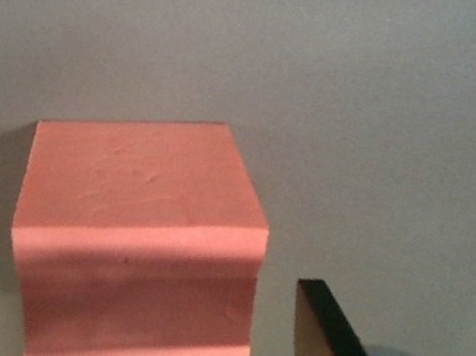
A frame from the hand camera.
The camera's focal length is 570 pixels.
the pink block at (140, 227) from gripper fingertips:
44 millimeters
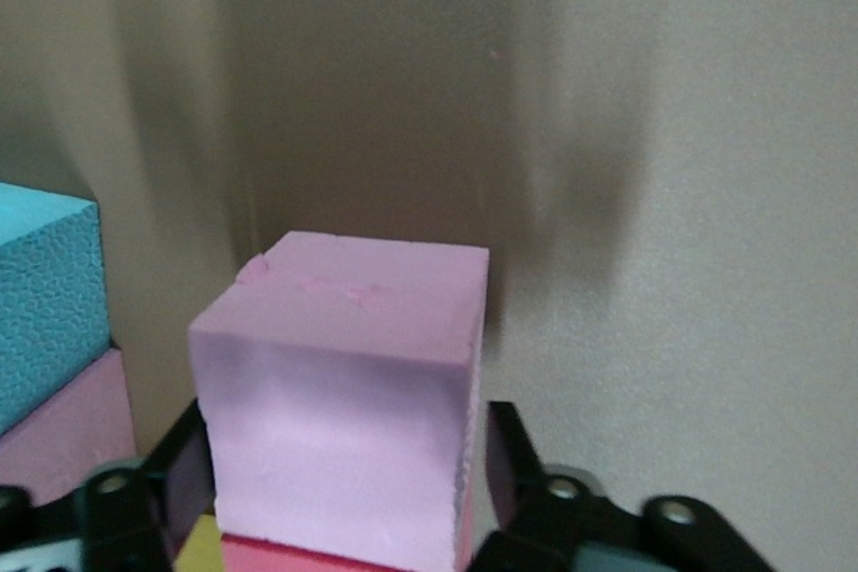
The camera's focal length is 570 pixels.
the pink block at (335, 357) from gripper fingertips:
62 millimeters
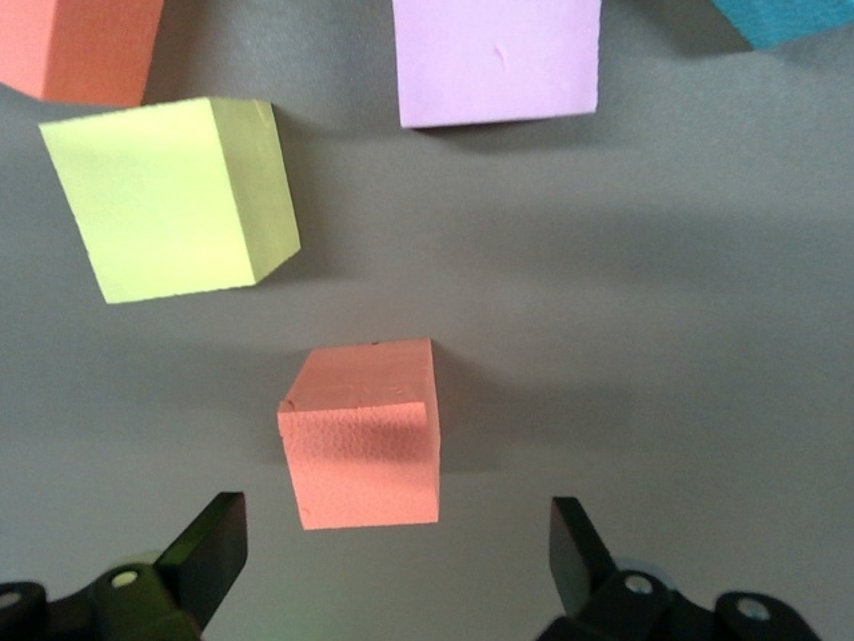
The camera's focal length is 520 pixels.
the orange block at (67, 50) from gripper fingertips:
189 millimeters
